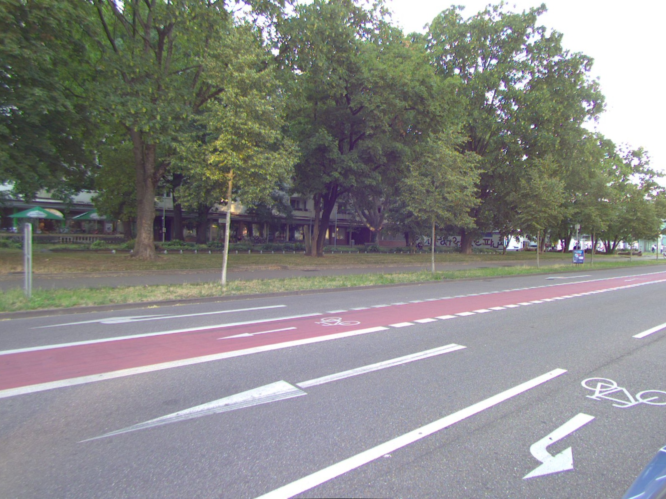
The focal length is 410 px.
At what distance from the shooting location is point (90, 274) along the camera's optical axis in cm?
1408

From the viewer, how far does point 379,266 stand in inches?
856

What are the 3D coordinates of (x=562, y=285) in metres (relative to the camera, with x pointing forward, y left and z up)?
(15.37, -8.63, -1.31)

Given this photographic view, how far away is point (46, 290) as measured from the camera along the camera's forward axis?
1063 cm

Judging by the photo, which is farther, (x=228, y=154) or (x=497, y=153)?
(x=497, y=153)

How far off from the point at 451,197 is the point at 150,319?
1322 centimetres

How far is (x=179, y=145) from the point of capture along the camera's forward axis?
11549 mm

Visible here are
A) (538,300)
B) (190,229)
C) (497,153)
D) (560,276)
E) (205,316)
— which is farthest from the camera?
(190,229)

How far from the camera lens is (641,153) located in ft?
175

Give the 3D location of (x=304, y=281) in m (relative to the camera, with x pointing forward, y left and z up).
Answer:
(14.74, 1.03, -1.08)

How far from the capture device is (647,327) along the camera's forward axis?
25.0 feet

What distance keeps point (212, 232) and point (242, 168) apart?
2125 inches

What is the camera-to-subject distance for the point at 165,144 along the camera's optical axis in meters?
12.1

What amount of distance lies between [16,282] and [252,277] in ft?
22.4

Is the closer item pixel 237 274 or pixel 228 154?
pixel 228 154

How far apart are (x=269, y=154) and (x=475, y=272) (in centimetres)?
1211

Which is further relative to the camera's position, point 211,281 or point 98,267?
point 98,267

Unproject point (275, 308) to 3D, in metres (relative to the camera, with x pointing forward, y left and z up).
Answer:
(9.53, 1.30, -1.31)

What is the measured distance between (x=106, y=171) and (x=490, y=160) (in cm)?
2157

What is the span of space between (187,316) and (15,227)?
142 ft

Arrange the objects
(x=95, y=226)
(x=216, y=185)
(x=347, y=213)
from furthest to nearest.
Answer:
(x=347, y=213) → (x=95, y=226) → (x=216, y=185)

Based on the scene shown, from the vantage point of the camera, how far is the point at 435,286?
1459cm

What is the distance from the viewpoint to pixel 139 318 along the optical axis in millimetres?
8109
